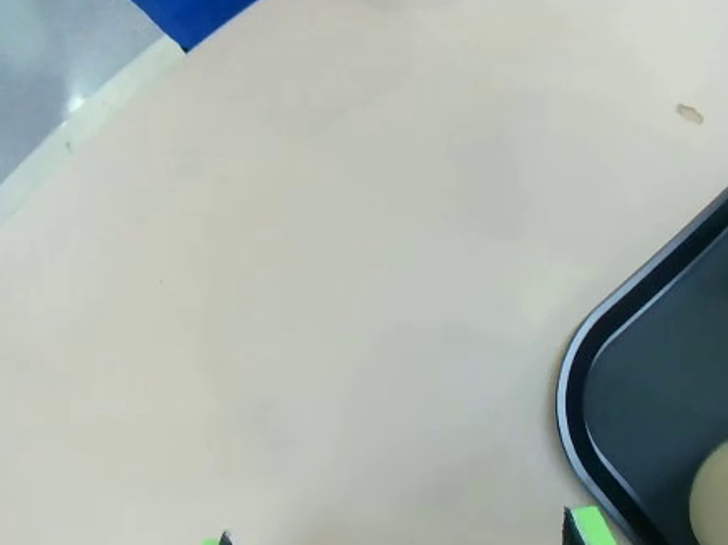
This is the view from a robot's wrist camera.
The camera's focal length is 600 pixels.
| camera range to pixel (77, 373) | 31.7 centimeters |
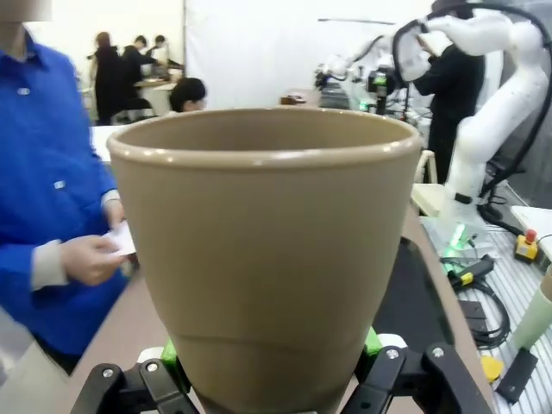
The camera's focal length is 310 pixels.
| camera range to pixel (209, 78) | 264.8 centimeters |
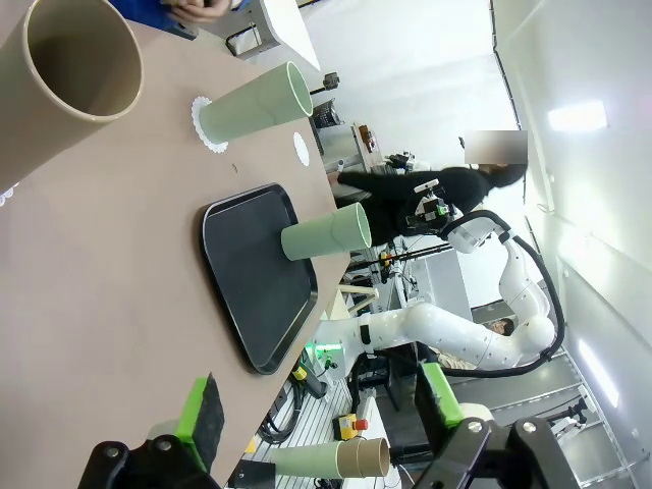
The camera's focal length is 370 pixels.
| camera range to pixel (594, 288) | 284.4 centimeters |
